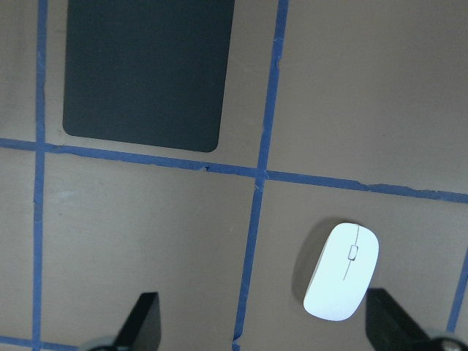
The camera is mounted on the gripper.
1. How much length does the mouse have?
~4.4 inches
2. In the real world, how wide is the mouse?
~2.3 inches
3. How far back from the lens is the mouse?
~14.0 inches
